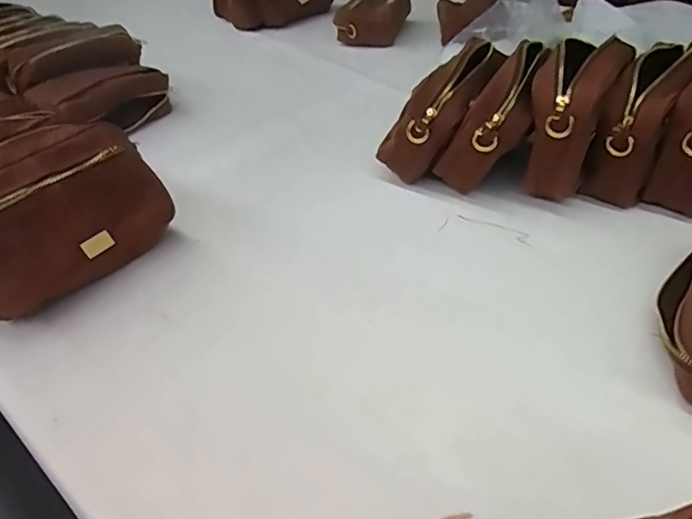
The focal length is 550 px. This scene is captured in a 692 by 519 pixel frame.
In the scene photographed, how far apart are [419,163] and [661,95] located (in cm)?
23.0

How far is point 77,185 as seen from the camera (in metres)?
0.47

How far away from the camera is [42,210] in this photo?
446mm

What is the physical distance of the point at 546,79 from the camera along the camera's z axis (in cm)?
53.0

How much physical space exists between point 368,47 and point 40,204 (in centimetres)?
82.7

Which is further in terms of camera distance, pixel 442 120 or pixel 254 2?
pixel 254 2

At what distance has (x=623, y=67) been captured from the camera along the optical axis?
1.858 feet

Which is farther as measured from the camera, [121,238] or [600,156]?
[600,156]

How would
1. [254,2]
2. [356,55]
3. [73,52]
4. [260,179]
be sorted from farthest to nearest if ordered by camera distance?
[254,2], [356,55], [73,52], [260,179]

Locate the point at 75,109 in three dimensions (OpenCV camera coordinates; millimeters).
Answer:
(-380, -210, 747)

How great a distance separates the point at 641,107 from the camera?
1.731ft

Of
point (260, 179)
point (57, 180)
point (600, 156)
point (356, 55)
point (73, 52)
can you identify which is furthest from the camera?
point (356, 55)

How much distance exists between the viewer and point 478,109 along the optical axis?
0.54 m

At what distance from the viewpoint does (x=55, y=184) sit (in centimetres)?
46.2

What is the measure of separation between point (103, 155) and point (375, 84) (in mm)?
624

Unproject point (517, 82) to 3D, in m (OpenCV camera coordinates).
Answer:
(0.164, -0.171, 0.539)

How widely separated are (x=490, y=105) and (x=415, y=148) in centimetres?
9.0

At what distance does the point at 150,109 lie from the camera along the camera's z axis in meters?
0.83

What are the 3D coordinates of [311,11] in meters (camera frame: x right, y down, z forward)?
(-0.084, -0.601, 1.324)

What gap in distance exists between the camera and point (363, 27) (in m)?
1.07

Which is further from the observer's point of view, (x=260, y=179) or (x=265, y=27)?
(x=265, y=27)

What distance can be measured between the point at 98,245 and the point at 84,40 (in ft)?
1.77

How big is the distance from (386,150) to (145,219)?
10.74 inches
